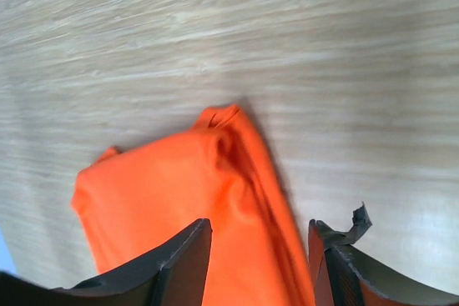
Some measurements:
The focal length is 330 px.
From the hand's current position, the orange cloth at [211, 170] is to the left.
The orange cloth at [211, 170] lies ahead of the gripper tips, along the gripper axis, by 0.057 m.
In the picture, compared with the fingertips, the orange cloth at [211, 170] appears higher.
